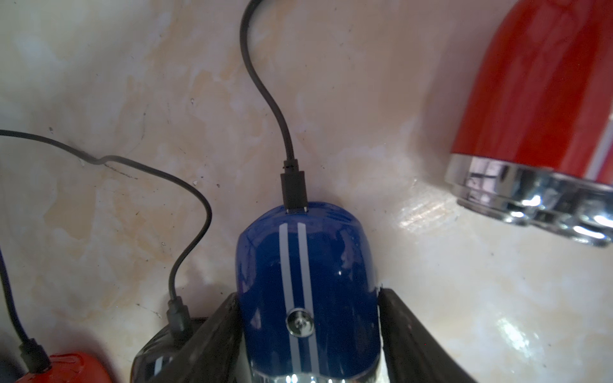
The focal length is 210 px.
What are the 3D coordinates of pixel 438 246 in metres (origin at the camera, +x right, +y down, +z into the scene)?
(0.059, 0.026, 0.097)

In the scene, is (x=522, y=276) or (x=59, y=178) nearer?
(x=522, y=276)

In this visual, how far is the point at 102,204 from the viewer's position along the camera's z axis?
11.7 cm

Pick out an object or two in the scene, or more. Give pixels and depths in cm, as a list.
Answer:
- marbled tabletop (133,99): 10.4 cm
- blue electric shaver (298,252): 7.5 cm

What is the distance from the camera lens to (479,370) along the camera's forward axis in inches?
4.13

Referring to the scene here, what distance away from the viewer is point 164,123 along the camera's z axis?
10.4cm

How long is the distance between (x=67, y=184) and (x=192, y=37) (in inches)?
4.11

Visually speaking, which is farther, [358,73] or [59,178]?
[59,178]

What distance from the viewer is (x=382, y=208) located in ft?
0.318

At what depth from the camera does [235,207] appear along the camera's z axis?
4.20 inches

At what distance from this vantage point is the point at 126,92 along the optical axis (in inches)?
4.07

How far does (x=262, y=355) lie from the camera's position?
0.252ft

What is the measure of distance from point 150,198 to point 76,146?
47 millimetres

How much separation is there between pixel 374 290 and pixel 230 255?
0.072 m

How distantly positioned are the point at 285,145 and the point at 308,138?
1.1 cm

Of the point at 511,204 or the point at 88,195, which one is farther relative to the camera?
the point at 88,195

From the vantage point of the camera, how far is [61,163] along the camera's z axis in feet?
0.380

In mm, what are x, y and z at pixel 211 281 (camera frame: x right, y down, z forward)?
(-53, 50, 117)
